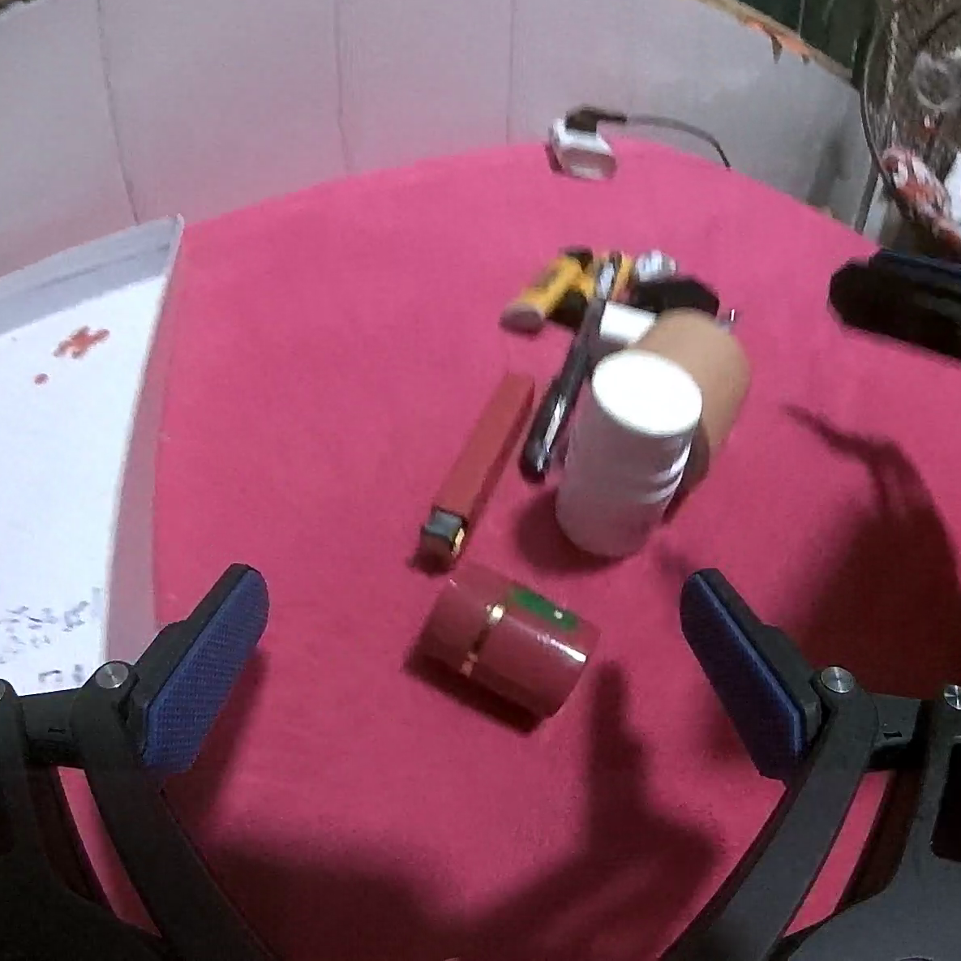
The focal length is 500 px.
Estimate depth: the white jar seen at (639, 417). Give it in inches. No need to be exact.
5 inches
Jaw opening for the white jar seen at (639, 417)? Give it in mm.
33 millimeters
